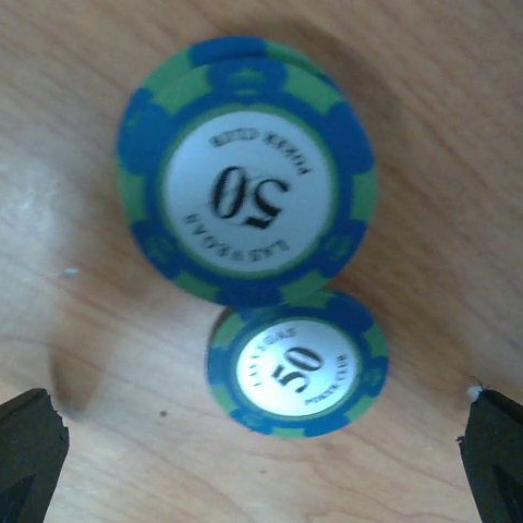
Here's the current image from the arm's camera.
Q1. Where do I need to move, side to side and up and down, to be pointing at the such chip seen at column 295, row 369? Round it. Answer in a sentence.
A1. Relative to where the gripper currently aims, the such chip seen at column 295, row 369 lies 1 cm to the right and 1 cm up.

